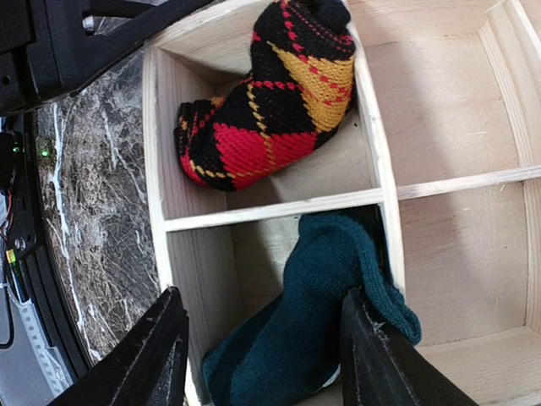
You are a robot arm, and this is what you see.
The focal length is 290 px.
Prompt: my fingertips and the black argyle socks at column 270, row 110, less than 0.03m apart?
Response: No.

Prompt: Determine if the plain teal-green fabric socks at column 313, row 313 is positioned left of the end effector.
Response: No.

